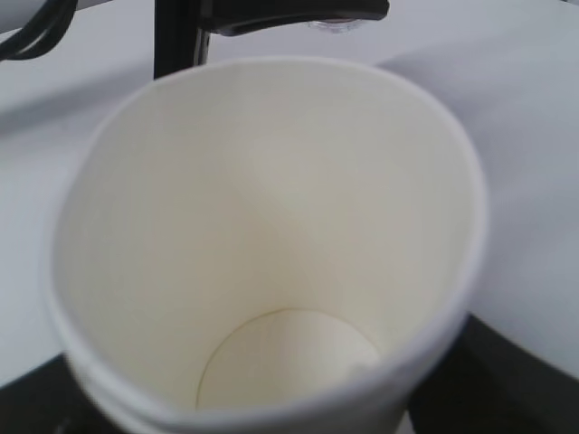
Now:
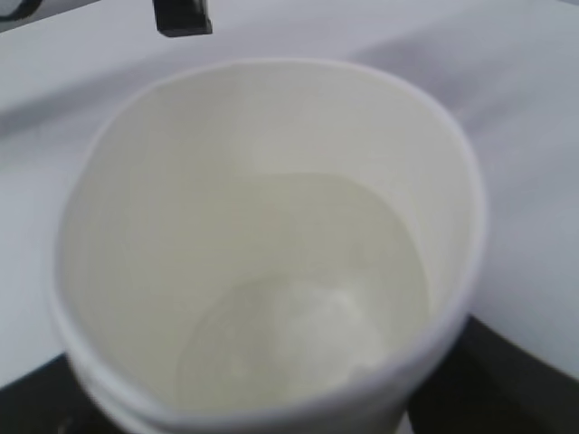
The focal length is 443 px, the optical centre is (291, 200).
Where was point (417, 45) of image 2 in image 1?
[442, 49]
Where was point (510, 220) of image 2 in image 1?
[536, 229]
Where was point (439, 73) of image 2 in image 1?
[464, 78]
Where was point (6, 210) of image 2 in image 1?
[30, 200]
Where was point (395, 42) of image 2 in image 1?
[420, 46]
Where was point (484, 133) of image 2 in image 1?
[510, 140]
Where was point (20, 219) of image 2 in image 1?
[43, 209]
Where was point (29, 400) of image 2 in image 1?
on the gripper
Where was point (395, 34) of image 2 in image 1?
[420, 37]
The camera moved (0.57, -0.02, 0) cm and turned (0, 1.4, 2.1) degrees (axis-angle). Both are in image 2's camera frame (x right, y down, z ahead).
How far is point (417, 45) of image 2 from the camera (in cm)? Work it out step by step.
Same point in image 1: (442, 49)
Lens distortion: small
With the camera's turn undone = (442, 49) rotated by (0, -1.4, -2.1) degrees = (424, 45)
Parallax in x = 424 - 417 = 7 px, too small to triangulate
Depth ≈ 36.6 cm
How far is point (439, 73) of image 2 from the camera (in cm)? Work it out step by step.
Same point in image 1: (464, 78)
Lens distortion: small
With the camera's turn undone = (464, 78) rotated by (0, -1.4, -2.1) degrees = (447, 73)
Parallax in x = 447 - 439 = 8 px, too small to triangulate
Depth ≈ 32.7 cm
